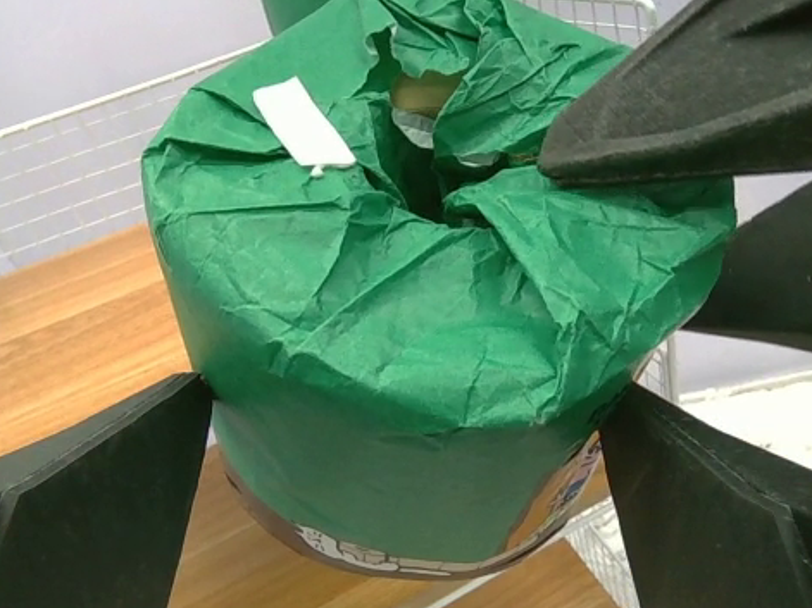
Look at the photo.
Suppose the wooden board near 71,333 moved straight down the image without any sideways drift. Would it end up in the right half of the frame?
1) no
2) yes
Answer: 1
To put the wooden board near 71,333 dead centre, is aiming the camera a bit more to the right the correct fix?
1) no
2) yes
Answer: 1
